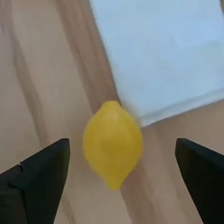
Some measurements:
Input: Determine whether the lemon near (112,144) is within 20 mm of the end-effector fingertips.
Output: No.
